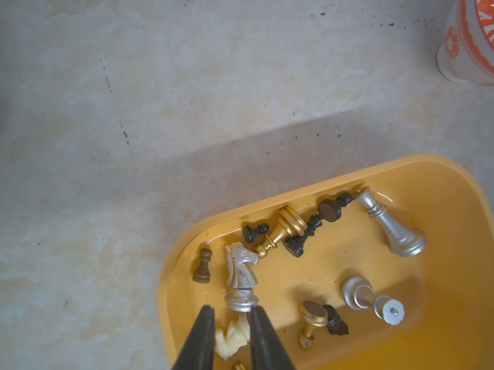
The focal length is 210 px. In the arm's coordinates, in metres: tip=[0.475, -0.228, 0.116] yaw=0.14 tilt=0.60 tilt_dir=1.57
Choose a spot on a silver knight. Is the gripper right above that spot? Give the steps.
Silver knight: pixel (241, 269)
Spot straight below the gripper: (214, 264)
Gap right in the image: about 0.022 m
Gap up in the image: about -0.001 m
Image right, in the arm's axes = (cos(yaw), sin(yaw)) = (cos(0.14), sin(0.14)) = (0.990, 0.140)
Image up, in the arm's axes = (-sin(yaw), cos(yaw)) = (-0.140, 0.990)
Move = gap right * image right + gap up * image up = 0.022 * (0.990, 0.140) + (-0.001) * (-0.140, 0.990) = (0.022, 0.002) m
Goal = tip + move = (0.475, -0.228) + (0.022, 0.002) = (0.497, -0.226) m
Length of the move = sqrt(0.022^2 + 0.002^2) = 0.022 m
Lined up (within 0.02 m)? 0.022 >= 0.02, so no
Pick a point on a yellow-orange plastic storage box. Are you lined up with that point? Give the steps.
Yellow-orange plastic storage box: pixel (462, 289)
Spot straight below the gripper: (214, 264)
Gap right in the image: about 0.205 m
Gap up in the image: about -0.017 m
Image right, in the arm's axes = (cos(yaw), sin(yaw)) = (cos(0.14), sin(0.14)) = (0.990, 0.140)
Image up, in the arm's axes = (-sin(yaw), cos(yaw)) = (-0.140, 0.990)
Move = gap right * image right + gap up * image up = 0.205 * (0.990, 0.140) + (-0.017) * (-0.140, 0.990) = (0.205, 0.012) m
Goal = tip + move = (0.475, -0.228) + (0.205, 0.012) = (0.680, -0.216) m
Length of the move = sqrt(0.205^2 + 0.012^2) = 0.205 m
Lined up (within 0.02 m)? 0.205 >= 0.02, so no
